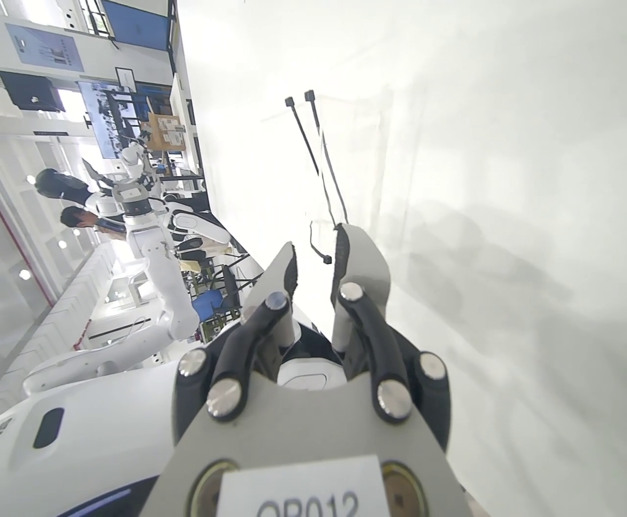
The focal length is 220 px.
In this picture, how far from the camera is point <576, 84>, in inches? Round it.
That's 3 inches.

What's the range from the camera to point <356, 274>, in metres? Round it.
Approximately 0.09 metres.

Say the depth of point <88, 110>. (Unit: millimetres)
Estimated at 3156 millimetres.

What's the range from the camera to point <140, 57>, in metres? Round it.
Maybe 3.38 metres.

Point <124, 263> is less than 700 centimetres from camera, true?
Yes.

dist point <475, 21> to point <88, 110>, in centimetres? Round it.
Approximately 505 centimetres.

